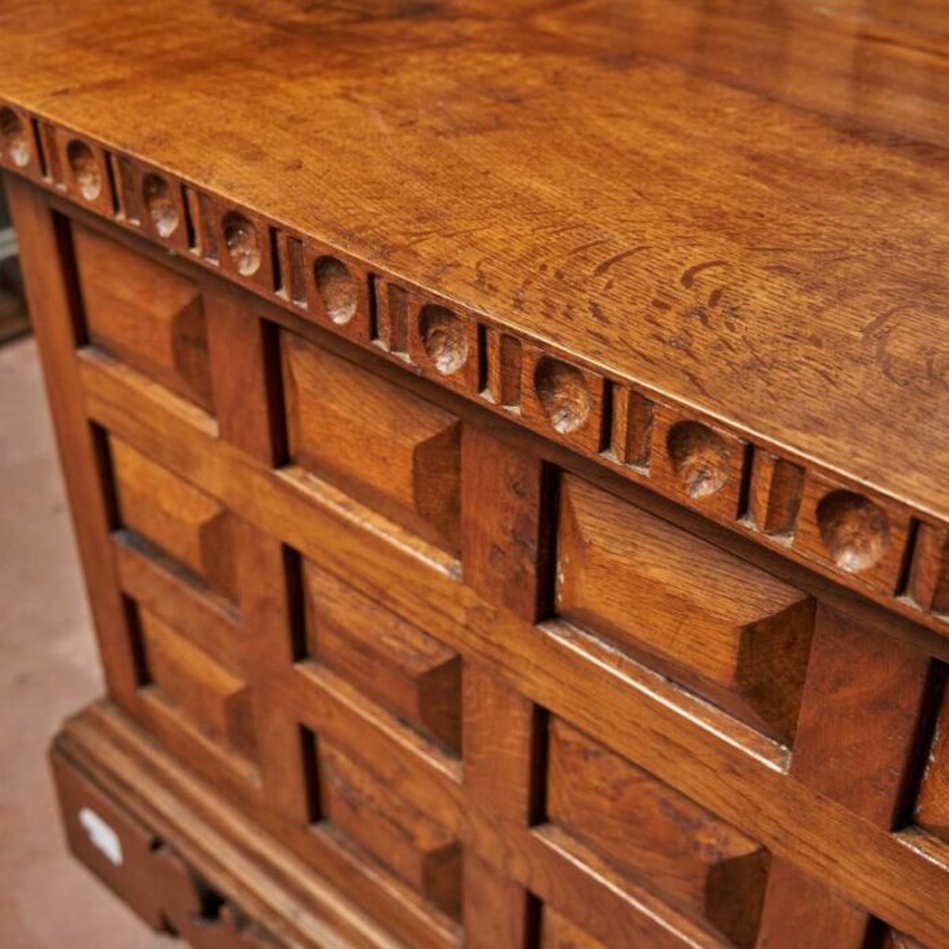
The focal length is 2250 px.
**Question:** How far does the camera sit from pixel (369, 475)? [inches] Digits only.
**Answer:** 36.7

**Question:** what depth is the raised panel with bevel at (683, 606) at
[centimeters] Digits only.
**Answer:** 82.1

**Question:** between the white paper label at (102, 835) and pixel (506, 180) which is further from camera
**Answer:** white paper label at (102, 835)

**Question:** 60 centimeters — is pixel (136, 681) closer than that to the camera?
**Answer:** no

